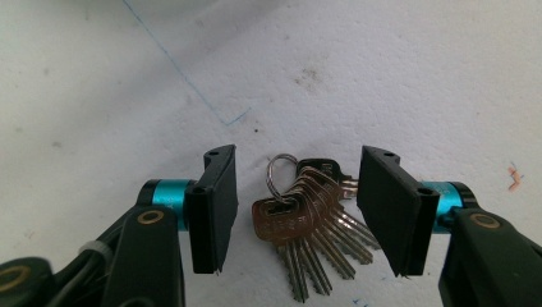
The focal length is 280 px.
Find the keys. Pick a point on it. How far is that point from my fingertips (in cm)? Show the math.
Where the fingertips would meet: at (294, 172), depth ≈ 11.4 cm
Keys: at (307, 224), depth ≈ 11.8 cm
Forward = object depth - fingertip depth = 11.8 - 11.4 = 0.4 cm
Right of the fingertips ≈ 0.6 cm
Down from the fingertips ≈ 2.3 cm
Distance = √(forward² + right² + down²) = √(0.4² + 0.6² + 2.3²) = 2.4 cm
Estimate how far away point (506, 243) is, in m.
0.058
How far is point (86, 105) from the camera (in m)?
0.115
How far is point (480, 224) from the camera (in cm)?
6.3
